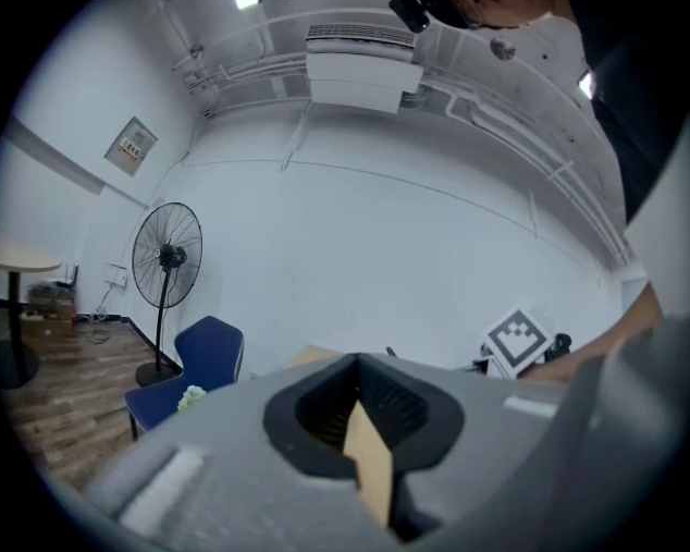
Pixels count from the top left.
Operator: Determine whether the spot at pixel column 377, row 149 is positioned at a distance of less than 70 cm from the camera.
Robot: No.
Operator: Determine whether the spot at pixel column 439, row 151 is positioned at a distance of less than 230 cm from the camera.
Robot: Yes.
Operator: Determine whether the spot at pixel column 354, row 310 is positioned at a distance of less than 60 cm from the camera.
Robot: No.
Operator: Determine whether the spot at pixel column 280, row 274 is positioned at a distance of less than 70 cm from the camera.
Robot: No.
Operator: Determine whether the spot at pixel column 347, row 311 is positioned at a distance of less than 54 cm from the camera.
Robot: No.
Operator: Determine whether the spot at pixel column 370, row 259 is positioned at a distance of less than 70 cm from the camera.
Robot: No.
